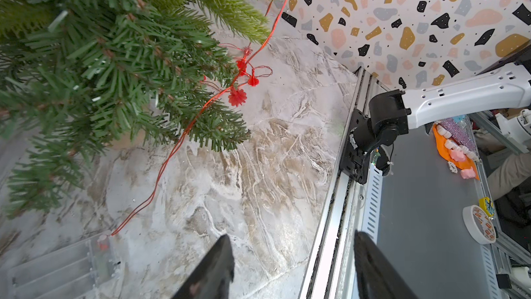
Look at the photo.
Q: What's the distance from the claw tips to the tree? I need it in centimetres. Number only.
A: 17.3
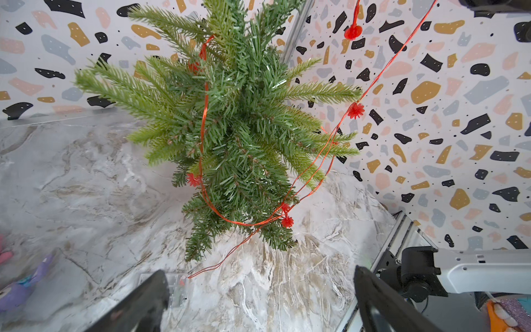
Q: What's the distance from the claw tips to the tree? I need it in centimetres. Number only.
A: 15.7
